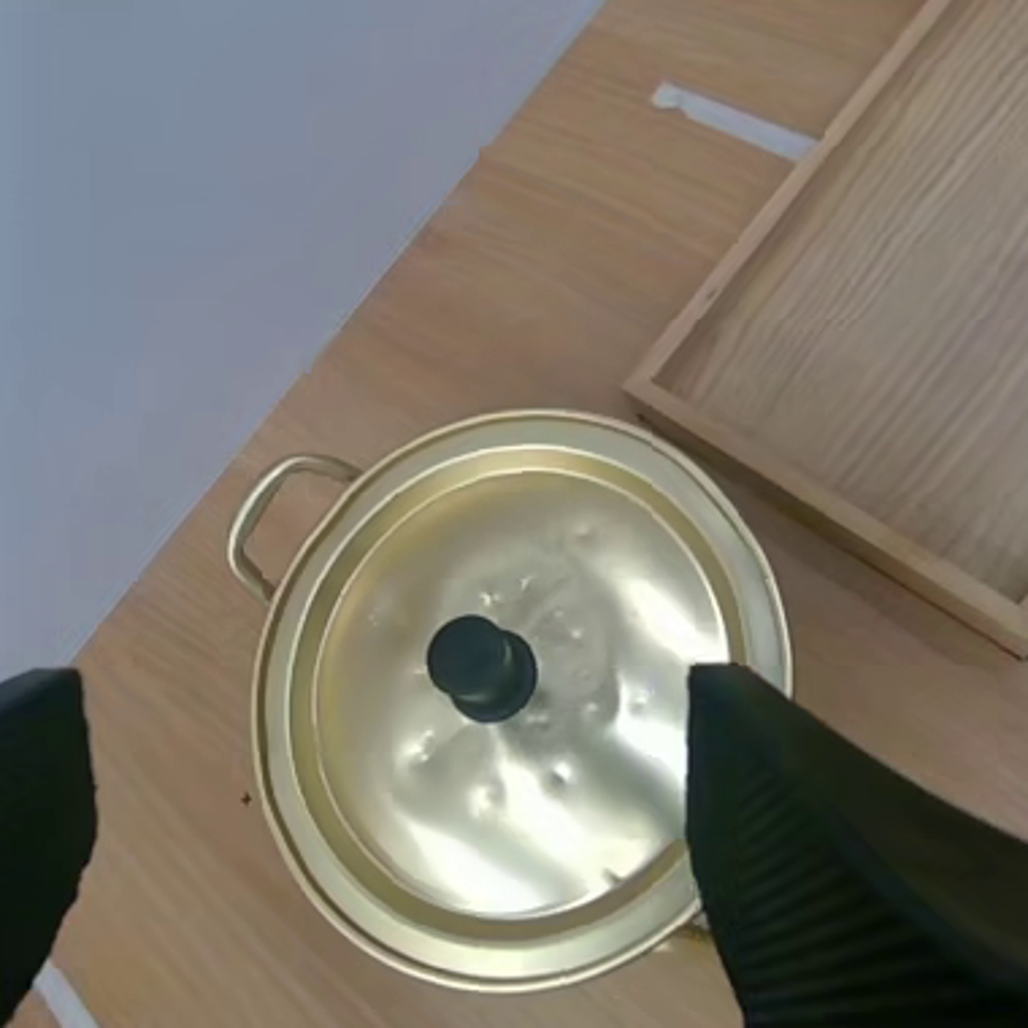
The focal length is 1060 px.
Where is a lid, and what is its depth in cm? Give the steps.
Position in the image: (558, 696)
Edge pixels: (395, 968), (616, 421)
Span in pixels = sqrt((616 - 395)**2 + (968 - 421)**2) = 590 px
Real span ~ 17.0 cm
Distance = focal length * real span / span in pixels = 1060 * 17.0 / 590 = 30.5 cm
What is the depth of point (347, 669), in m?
0.334
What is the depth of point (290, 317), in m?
0.459
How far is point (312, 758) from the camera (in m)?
0.328
